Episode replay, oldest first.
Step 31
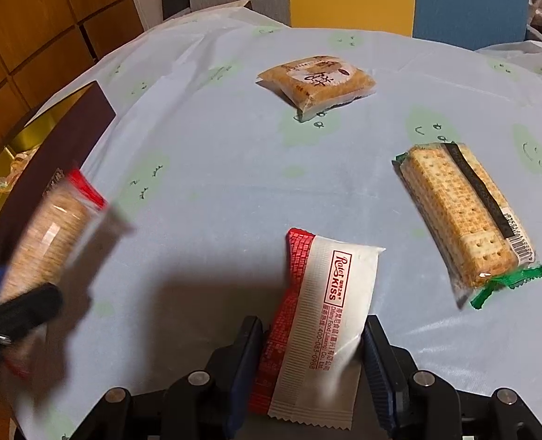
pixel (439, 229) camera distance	130 millimeters
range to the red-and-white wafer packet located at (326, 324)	104 millimeters
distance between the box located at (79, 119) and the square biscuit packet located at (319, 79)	236 millimeters
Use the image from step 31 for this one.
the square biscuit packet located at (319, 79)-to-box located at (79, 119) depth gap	33 millimeters
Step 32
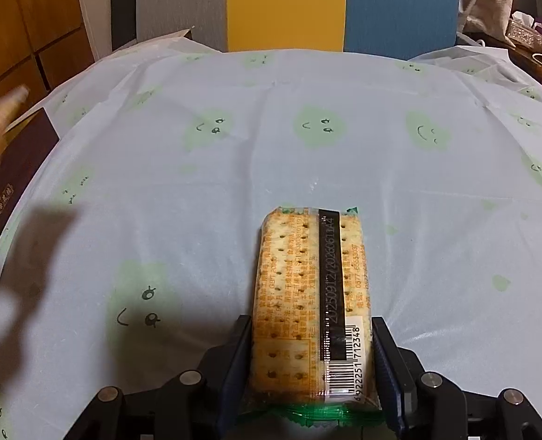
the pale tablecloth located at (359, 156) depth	198 millimeters
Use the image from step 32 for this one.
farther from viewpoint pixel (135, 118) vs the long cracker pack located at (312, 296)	pixel (135, 118)
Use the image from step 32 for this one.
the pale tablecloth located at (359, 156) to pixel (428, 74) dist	248 millimeters
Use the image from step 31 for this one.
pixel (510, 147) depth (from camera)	167 millimeters
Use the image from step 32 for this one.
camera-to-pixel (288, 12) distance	732 millimeters
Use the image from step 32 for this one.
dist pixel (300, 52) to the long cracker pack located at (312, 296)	385 millimeters
